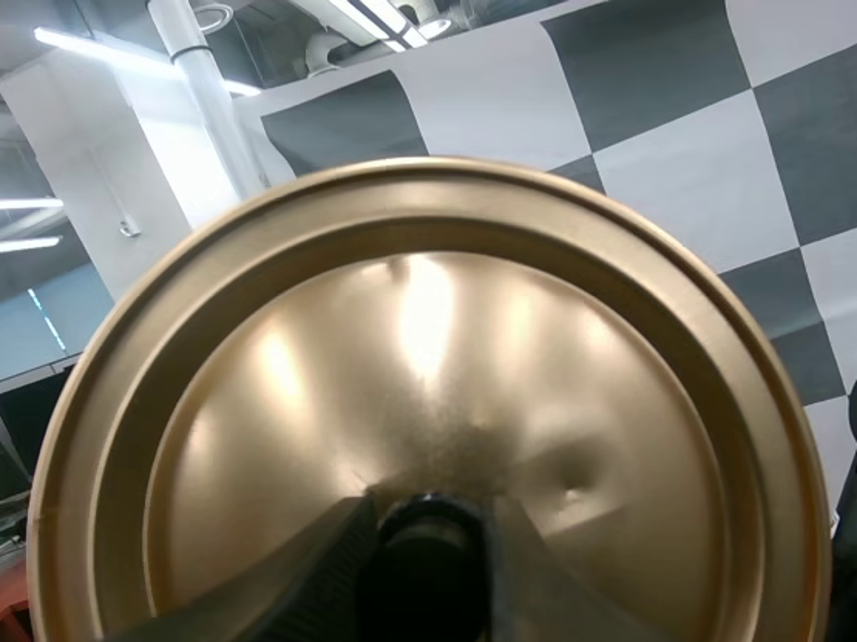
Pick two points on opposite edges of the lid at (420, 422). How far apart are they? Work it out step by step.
Actual span ≈ 17.9 cm
Edge pixels: (66, 386), (816, 463)
Span in pixels = sqrt((816 - 66)^2 + (463 - 386)^2) = 754 px
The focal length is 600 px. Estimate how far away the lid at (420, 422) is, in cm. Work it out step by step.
Distance from the camera = focal length * actual span / span in pixels = 600 * 17.9 / 754 = 14.2 cm
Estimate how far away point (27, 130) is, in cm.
380.6
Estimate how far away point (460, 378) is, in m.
0.147
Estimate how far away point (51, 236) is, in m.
4.222
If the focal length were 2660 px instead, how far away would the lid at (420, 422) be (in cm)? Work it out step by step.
Distance from the camera = focal length * actual span / span in pixels = 2660 * 17.9 / 754 = 63.1 cm
